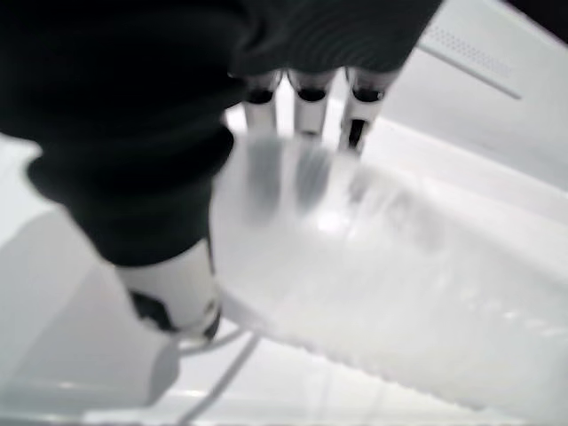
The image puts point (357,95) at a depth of 4.5 inches.
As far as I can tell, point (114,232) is 2.4 inches from the camera.
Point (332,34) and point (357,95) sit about 2.2 inches from each other.
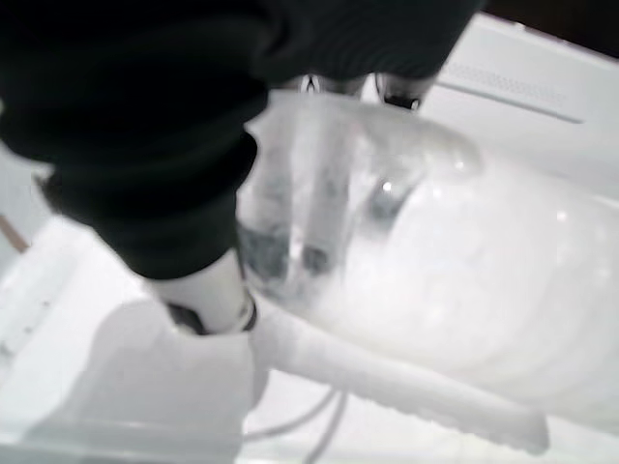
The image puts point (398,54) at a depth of 3.1 inches.
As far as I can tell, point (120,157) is 1.8 inches from the camera.
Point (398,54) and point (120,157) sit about 2.8 inches from each other.
